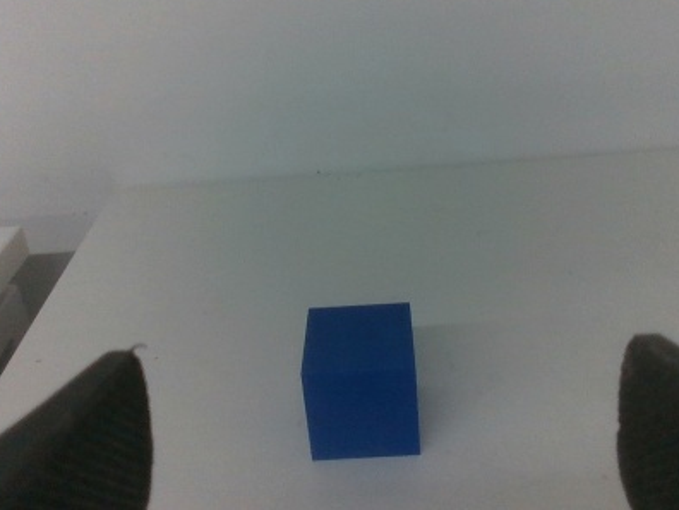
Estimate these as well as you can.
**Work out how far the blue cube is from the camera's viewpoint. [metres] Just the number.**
0.34

